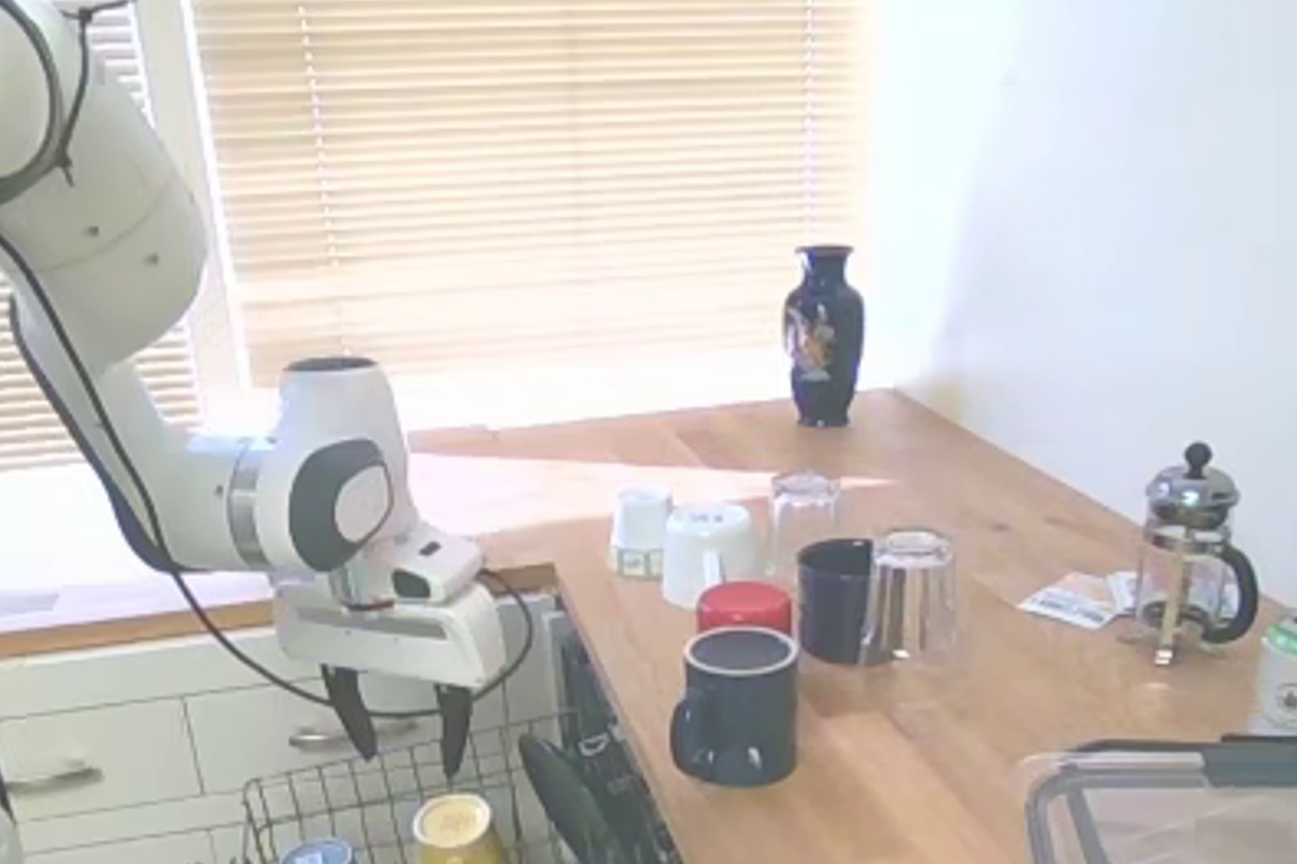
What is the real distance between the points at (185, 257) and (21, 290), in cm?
8.9
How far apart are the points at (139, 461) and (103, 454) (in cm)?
2.7
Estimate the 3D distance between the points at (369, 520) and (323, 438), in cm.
6.4
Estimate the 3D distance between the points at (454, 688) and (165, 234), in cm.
44.0
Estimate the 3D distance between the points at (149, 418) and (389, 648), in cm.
25.8
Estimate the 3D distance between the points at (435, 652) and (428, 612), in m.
0.04
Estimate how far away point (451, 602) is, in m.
0.96
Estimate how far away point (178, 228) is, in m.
0.69
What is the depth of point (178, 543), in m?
0.88
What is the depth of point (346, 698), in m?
1.07
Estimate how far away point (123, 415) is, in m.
0.83
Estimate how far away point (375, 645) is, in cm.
102.1
